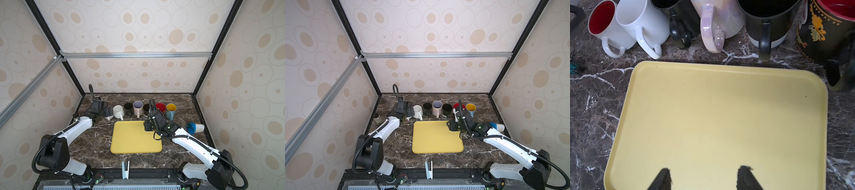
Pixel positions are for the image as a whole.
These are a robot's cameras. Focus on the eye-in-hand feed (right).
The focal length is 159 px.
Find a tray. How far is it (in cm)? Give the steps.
Location: (723, 104)
Opposite edges: (612, 144), (826, 148)
Span in the image = sqrt((826 - 612)^2 + (148 - 144)^2) = 214 px
Real span ≈ 39.1 cm
Depth = focal length * real span / span in the image = 159 * 39.1 / 214 = 29.1 cm
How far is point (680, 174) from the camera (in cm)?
28.8
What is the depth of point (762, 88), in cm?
27.3
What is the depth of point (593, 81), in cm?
43.3
